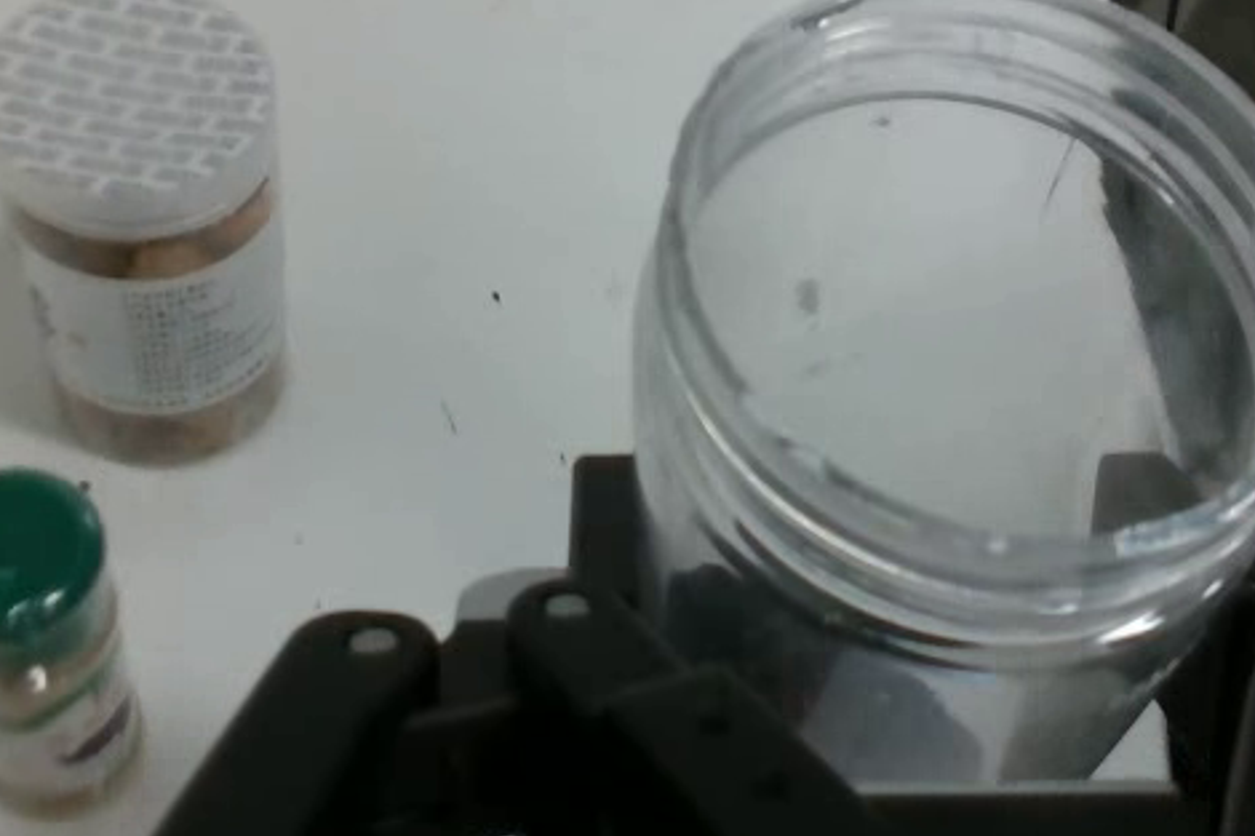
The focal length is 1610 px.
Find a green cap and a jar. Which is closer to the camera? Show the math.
Green cap: at (4, 554), depth: about 31.5 cm
Jar: at (121, 92), depth: about 36.2 cm
Compare the depths: 31.5 < 36.2
Closer: green cap
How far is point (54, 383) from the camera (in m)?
0.431
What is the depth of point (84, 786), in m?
0.379
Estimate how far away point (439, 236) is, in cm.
49.5
